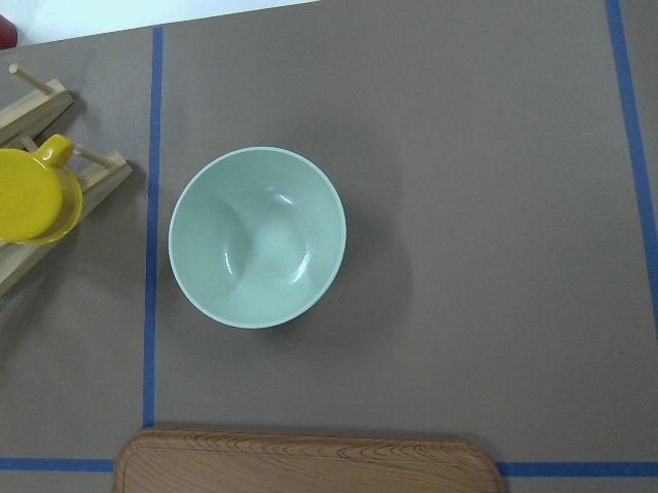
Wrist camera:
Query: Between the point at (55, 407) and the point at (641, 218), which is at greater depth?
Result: point at (55, 407)
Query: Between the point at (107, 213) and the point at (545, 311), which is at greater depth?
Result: point at (107, 213)
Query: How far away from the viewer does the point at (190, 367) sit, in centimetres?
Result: 39.9
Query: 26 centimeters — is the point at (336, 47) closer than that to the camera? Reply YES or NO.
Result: NO
